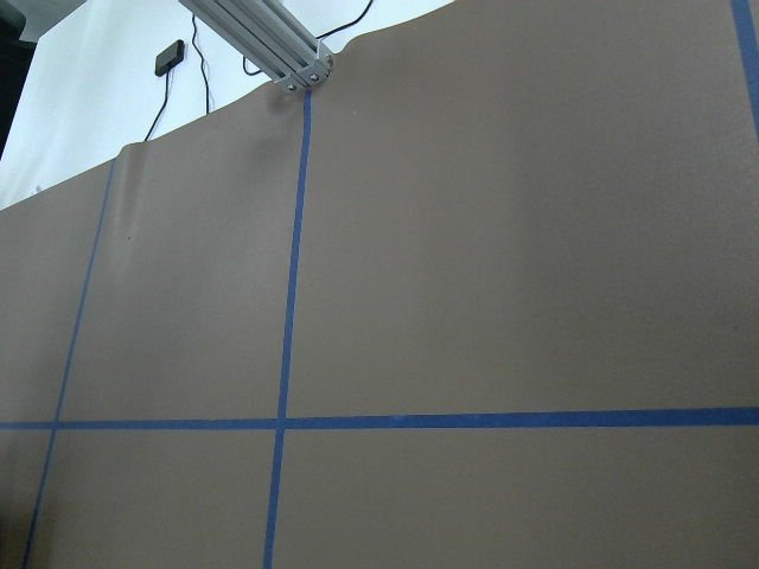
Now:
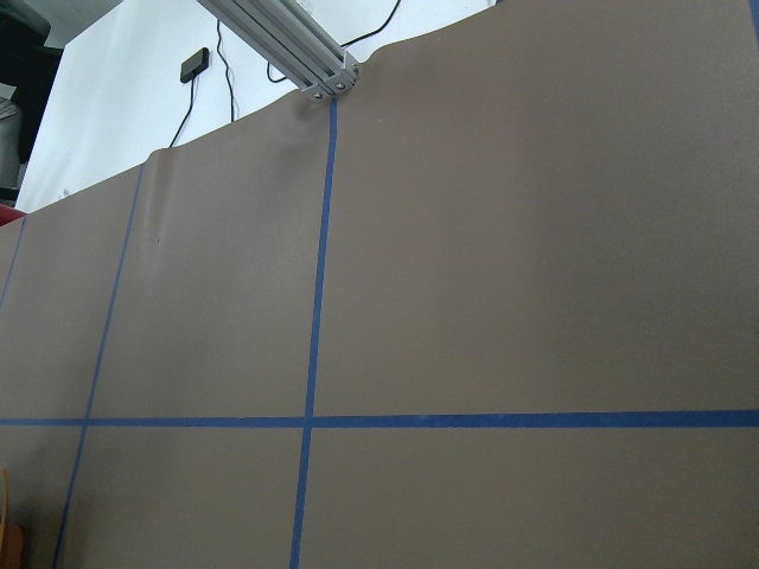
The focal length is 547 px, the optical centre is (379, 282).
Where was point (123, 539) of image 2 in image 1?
[93, 547]
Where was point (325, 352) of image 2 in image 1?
[299, 351]
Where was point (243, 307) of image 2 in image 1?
[216, 306]
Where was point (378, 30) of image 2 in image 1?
[355, 21]
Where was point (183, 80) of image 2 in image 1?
[157, 73]
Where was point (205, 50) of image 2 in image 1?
[180, 42]
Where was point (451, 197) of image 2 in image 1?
[426, 191]
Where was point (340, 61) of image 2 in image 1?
[314, 51]
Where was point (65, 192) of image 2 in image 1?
[38, 188]
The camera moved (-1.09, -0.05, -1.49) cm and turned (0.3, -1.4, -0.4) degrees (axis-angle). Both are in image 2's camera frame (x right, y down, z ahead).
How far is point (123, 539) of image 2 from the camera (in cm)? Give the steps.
Match in image 1: (93, 547)
Lens distortion: small
Corrected for the turn = (93, 547) rotated by (-0.3, 1.4, 0.4) degrees = (107, 545)
Parallax in x = 107 - 123 = -16 px
Pixels from centre = 107 - 379 = -272 px
Depth = (focal length · move right - pixels from centre · move ahead) / parallax = (547 · (-1.09) - (-272) · (-1.49)) / (-16) = (-596.23 - 405.28) / (-16) = -1001.51 / (-16) = 62.6 cm
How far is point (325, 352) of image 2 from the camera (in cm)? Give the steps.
Match in image 1: (299, 351)
Lens distortion: small
Corrected for the turn = (299, 351) rotated by (-0.3, 1.4, 0.4) degrees = (312, 353)
Parallax in x = 312 - 325 = -13 px
Pixels from centre = 312 - 379 = -67 px
Depth = (focal length · move right - pixels from centre · move ahead) / parallax = (547 · (-1.09) - (-67) · (-1.49)) / (-13) = (-596.23 - 99.83) / (-13) = -696.06 / (-13) = 53.5 cm
